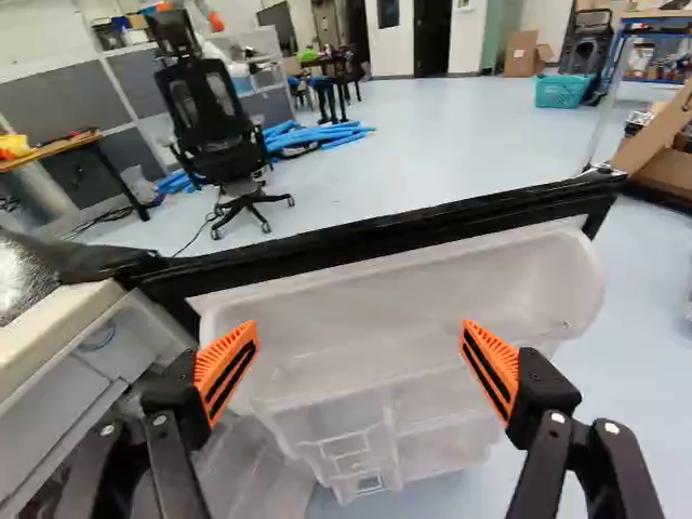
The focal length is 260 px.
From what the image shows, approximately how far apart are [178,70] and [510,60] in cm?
574.8

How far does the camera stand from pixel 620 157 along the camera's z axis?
56.21 inches

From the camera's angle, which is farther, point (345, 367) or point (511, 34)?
point (511, 34)

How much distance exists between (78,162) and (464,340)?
3.166 metres

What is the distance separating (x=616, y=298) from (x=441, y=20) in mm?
6517

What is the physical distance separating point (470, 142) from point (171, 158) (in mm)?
3074

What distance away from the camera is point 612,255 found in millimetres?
1250

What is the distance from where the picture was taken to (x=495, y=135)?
8.794 ft

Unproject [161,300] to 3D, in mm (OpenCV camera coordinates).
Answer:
(-183, 28, 241)

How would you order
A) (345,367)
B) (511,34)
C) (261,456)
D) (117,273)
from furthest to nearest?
(511,34), (261,456), (345,367), (117,273)

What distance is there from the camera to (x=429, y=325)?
1.047 ft

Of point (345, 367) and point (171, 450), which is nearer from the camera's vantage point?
point (171, 450)

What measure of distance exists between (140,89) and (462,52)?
18.651 feet

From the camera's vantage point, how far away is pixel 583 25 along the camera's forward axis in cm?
307.2

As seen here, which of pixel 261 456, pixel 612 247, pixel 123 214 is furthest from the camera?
pixel 123 214

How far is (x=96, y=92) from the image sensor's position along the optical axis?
2.023 m

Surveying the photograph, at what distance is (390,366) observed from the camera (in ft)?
0.976

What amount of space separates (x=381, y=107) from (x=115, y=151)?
147.95 inches

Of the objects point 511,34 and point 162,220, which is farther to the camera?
point 511,34

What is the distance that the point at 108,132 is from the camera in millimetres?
2173

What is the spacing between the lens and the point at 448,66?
213.79 inches

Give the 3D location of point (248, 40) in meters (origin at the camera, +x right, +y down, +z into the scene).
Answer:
(-1.202, -2.543, 2.813)

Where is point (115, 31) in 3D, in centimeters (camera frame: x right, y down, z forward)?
(-200.9, -198.1, 202.9)
